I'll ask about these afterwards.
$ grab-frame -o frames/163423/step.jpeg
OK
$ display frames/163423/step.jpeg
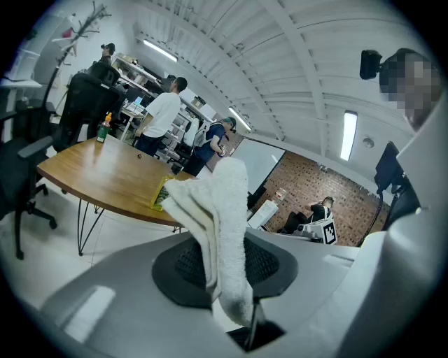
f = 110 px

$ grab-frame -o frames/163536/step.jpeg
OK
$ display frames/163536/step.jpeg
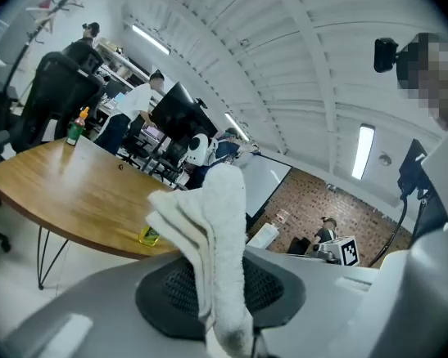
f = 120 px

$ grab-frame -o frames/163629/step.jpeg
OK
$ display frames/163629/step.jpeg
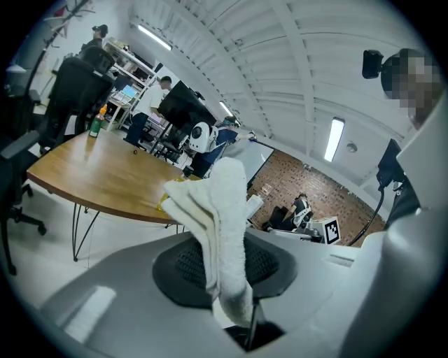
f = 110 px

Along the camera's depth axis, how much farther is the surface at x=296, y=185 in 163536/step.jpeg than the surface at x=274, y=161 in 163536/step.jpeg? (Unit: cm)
107.4 centimetres
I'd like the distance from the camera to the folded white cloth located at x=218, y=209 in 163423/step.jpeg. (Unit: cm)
8.8 centimetres
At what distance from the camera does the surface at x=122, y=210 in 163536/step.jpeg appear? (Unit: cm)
33.2 centimetres
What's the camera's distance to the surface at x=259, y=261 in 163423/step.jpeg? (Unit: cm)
7.1 centimetres
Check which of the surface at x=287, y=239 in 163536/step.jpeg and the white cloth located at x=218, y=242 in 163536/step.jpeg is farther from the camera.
the surface at x=287, y=239 in 163536/step.jpeg
